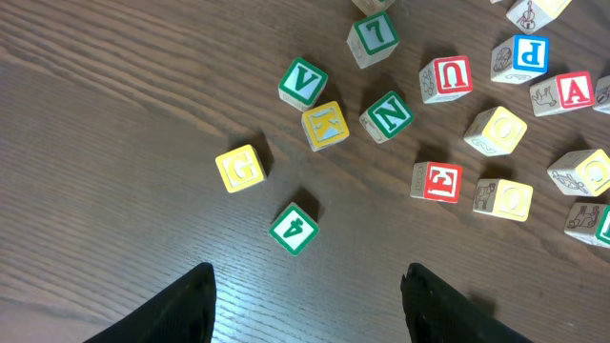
If a push sent the yellow-framed cube seen at 242,171 sliding toward the red-faced block seen at 437,176, which direction would it head from the camera's viewpoint, right or left?
Right.
If the yellow-framed cube seen at 242,171 should be pushed away from the red-faced block seen at 437,176, do the fingers go on its left or right side in the camera image?
Right.
